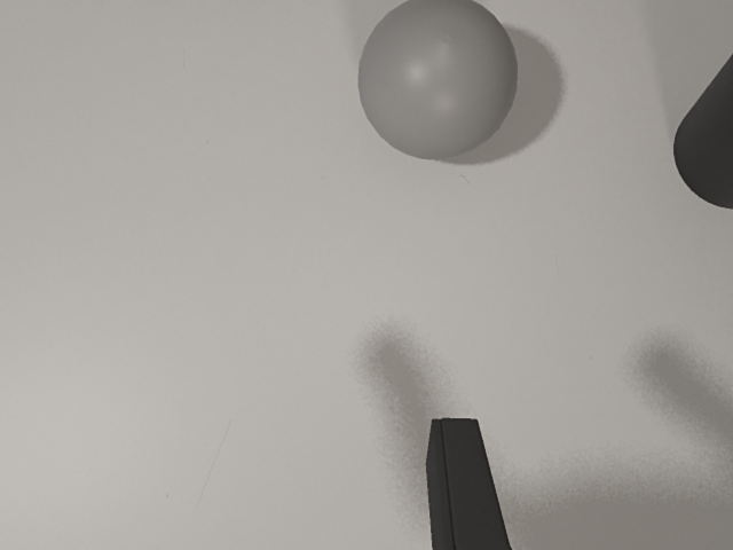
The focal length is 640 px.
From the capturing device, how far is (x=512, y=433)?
11.07 inches

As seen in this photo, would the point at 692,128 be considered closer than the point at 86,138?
Yes

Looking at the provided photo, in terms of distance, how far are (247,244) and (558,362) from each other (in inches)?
5.90

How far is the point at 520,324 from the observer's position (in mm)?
288

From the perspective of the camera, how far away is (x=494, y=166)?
29.9cm

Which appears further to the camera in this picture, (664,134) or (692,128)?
(664,134)

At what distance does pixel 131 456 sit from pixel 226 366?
0.184 feet

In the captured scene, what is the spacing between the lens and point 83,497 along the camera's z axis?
0.909ft

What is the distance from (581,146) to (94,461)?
0.262 m

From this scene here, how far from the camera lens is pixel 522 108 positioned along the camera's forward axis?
0.304 metres

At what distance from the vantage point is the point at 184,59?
0.307 m

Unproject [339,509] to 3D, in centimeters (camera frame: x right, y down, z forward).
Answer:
(-1.2, 10.1, 27.6)

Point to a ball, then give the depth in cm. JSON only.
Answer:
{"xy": [438, 77], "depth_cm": 23.8}

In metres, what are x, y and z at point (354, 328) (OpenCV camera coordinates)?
(-0.005, 0.024, 0.288)

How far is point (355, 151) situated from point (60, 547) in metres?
0.217

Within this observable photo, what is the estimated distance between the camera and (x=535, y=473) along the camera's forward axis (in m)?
0.279

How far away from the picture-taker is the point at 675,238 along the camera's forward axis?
29.4 centimetres
